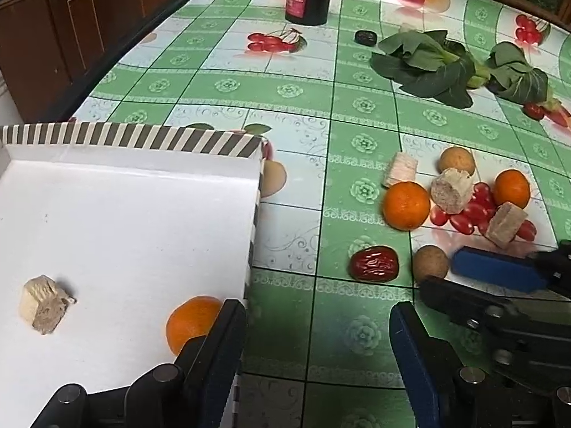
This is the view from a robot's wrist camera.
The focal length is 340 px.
A straight line from the red date located at column 374, row 262 to the small brown fruit located at column 430, row 262 would be 3.2 centimeters long.
The real-world width of the red date located at column 374, row 262 is close to 2.7 centimeters.
The red date located at column 374, row 262 has a depth from the camera of 18.2 centimeters.
